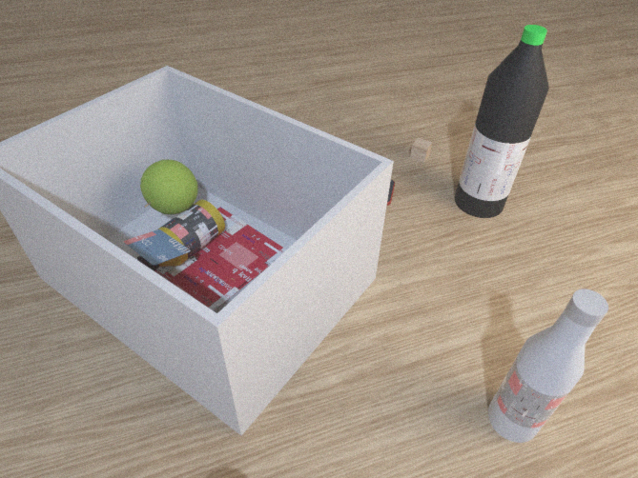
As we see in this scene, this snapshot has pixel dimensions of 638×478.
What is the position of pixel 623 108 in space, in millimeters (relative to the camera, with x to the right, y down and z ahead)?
(712, -307, 1129)

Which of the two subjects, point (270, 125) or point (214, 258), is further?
point (214, 258)

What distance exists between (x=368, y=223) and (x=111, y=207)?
0.420 metres

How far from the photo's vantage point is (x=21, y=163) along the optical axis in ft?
2.051

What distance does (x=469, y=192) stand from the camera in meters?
0.828

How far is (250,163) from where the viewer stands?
0.753 metres

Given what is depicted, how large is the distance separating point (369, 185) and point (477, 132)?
29.9 centimetres

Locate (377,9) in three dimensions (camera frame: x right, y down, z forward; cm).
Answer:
(18.3, -72.3, 152.7)

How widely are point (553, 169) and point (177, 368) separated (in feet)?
2.588

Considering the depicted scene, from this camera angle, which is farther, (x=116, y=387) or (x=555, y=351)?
(x=116, y=387)

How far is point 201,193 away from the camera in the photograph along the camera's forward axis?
2.874ft

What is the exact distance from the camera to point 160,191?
69.3 cm

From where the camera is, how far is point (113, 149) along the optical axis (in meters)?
0.729

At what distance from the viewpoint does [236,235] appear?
787mm

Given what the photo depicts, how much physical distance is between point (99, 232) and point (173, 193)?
6.66 inches

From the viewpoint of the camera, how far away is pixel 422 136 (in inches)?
40.38

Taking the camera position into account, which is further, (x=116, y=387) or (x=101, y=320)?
(x=101, y=320)
